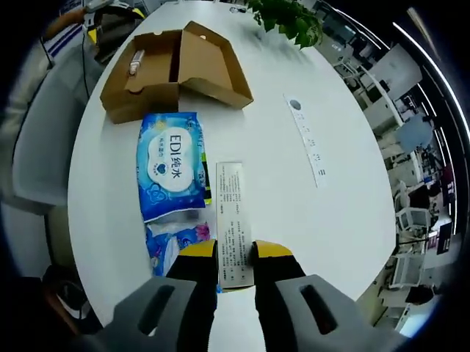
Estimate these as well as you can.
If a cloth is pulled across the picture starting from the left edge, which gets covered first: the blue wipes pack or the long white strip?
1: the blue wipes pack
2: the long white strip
1
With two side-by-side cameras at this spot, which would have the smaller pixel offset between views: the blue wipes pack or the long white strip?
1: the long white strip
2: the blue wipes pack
1
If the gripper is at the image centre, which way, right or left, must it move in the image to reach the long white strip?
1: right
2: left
1
